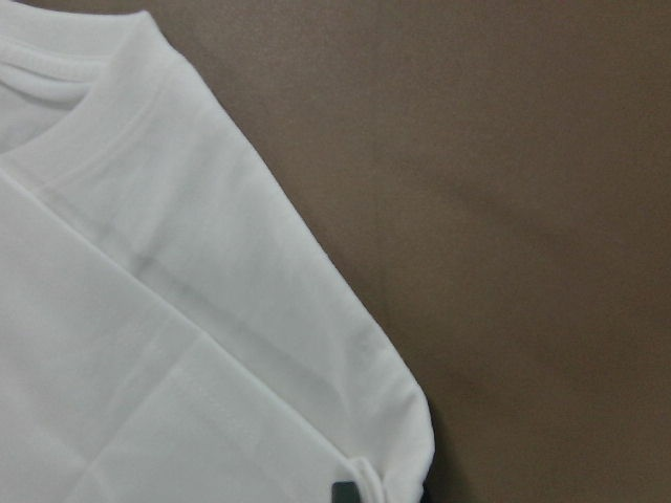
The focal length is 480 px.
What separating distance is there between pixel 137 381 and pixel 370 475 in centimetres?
8.9

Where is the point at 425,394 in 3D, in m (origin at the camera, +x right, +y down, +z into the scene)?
(0.029, 0.047, 0.158)

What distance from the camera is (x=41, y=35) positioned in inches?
7.64

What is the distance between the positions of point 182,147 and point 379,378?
0.357 ft

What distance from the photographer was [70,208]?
0.611ft

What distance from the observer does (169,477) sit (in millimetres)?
171

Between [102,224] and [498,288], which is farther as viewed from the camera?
[102,224]

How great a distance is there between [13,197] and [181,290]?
81 mm

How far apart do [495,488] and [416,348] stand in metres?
0.049

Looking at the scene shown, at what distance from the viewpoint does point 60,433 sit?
0.180 meters

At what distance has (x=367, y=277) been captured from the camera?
0.538ft

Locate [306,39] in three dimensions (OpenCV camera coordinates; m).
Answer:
(-0.011, -0.076, 0.174)

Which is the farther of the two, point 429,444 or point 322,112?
point 322,112

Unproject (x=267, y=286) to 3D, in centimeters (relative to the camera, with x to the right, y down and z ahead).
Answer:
(-2.4, 1.3, 16.9)

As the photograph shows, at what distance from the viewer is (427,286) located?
0.160 metres

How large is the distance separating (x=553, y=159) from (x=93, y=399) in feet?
0.594

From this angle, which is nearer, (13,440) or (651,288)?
(651,288)

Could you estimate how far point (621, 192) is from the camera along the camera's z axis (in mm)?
151

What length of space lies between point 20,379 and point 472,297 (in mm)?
171

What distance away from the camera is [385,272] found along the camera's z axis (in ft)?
0.534

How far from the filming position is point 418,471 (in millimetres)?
150
